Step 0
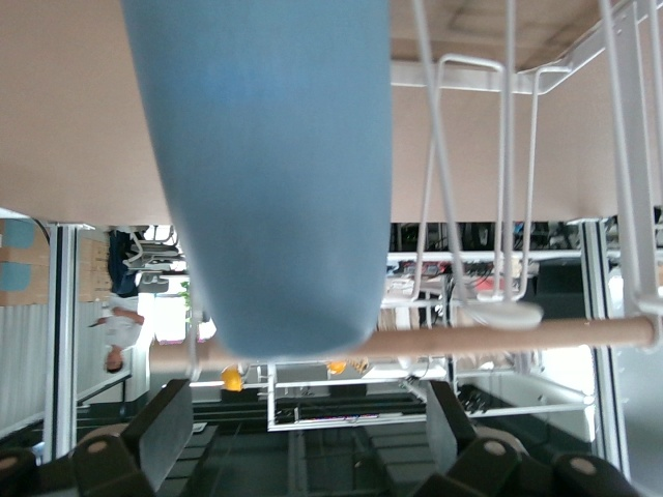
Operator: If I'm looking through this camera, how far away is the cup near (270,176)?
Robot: 11.5 centimetres.
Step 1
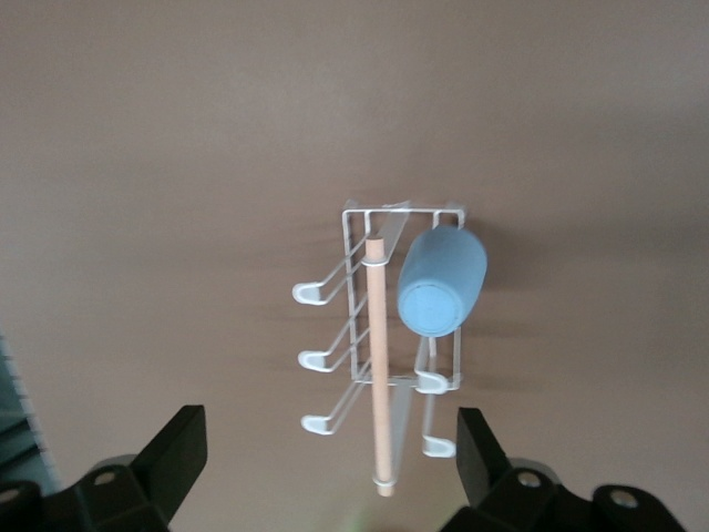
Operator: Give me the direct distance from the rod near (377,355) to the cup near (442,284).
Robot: 7.8 centimetres.
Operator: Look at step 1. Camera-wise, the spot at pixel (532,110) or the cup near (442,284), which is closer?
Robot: The cup near (442,284).
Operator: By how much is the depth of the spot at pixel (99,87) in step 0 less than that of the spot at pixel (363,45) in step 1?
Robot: 14.9 centimetres.
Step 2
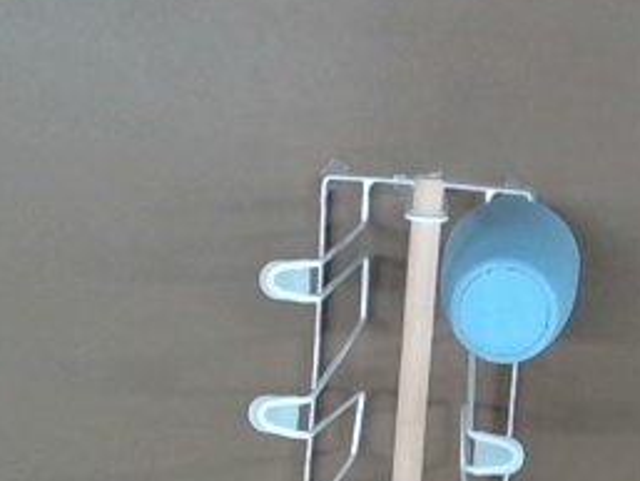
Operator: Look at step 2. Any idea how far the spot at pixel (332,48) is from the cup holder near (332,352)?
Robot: 19.5 centimetres.
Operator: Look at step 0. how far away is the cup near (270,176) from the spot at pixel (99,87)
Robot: 24.7 centimetres.
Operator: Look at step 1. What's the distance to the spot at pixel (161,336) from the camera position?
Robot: 62.8 centimetres.
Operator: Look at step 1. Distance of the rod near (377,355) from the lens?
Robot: 34.9 centimetres.
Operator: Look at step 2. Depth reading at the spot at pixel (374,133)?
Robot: 61.4 centimetres.
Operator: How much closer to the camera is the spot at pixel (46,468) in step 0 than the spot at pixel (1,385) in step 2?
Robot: 56.3 centimetres.
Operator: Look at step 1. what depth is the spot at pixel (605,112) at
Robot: 40.7 centimetres.
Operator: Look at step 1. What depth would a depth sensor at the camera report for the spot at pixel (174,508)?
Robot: 12.8 centimetres.
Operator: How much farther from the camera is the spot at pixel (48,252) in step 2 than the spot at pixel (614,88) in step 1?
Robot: 25.1 centimetres.
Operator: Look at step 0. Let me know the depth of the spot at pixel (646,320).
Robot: 18.9 centimetres.
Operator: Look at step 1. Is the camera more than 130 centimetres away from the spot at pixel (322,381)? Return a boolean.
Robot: False
